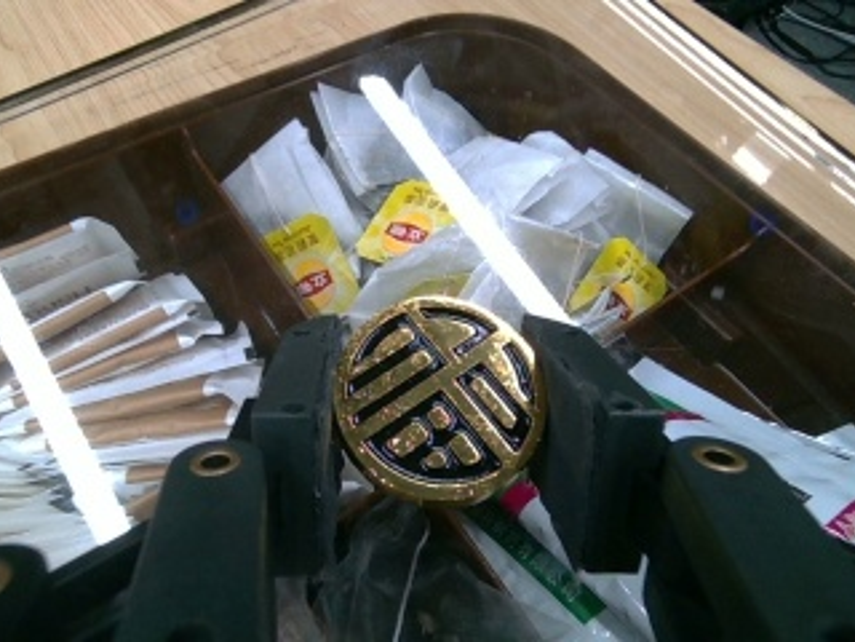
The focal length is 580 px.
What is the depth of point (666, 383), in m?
0.163
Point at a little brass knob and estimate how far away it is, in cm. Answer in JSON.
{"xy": [439, 386], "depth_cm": 9.1}
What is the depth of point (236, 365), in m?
0.155
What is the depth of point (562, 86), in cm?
20.0
